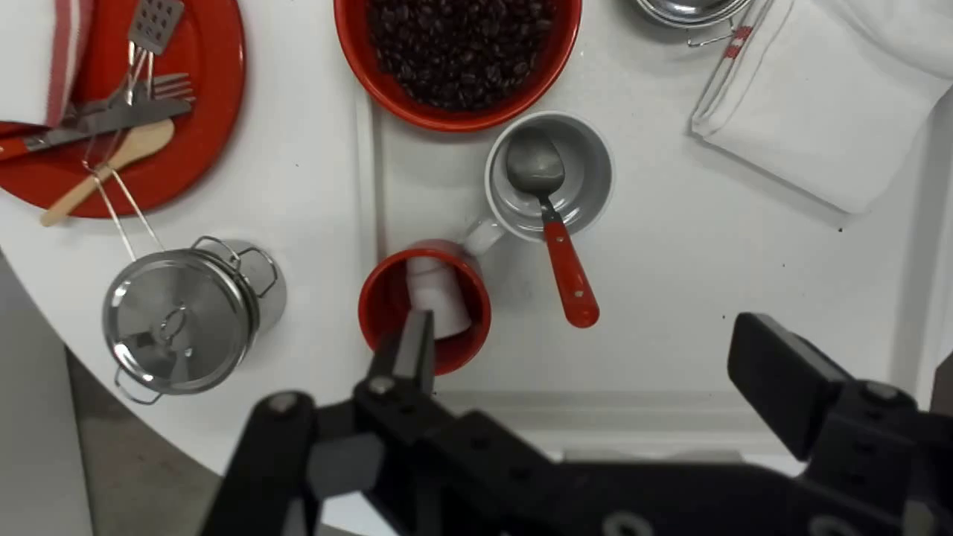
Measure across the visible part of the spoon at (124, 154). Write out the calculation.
True size ≈ 12.4 cm
Opposite edges: (45, 211), (171, 121)
Size in the image = sqrt((171 - 45)^2 + (211 - 121)^2) = 155 px
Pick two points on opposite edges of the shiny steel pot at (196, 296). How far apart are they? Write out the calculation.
True size ≈ 9.5 cm
Opposite edges: (172, 250), (217, 384)
Size in the image = sqrt((217 - 172)^2 + (384 - 250)^2) = 141 px
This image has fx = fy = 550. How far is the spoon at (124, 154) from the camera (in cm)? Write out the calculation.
Distance = focal length * true size / size in the image = 550 * 12.4 / 155 = 44.0 cm
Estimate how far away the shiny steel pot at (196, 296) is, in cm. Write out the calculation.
Distance = focal length * true size / size in the image = 550 * 9.5 / 141 = 37.1 cm
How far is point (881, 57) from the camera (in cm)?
39.1
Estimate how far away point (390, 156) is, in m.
0.44
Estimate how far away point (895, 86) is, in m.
0.40
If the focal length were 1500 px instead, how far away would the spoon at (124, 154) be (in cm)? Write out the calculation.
Distance = focal length * true size / size in the image = 1500 * 12.4 / 155 = 120.0 cm
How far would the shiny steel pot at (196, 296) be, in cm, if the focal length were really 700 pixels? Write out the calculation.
Distance = focal length * true size / size in the image = 700 * 9.5 / 141 = 47.2 cm
